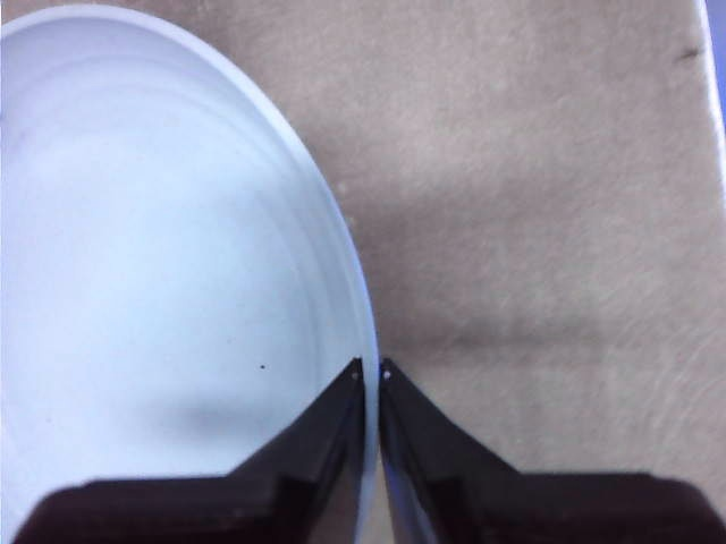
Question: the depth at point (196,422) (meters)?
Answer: Around 0.163 meters.

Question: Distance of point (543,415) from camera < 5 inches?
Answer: no

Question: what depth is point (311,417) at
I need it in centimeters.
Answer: It's about 9.8 centimeters away.

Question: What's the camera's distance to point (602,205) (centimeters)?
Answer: About 27.8 centimeters from the camera.

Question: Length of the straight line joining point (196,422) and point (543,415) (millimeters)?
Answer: 203 millimeters or so.

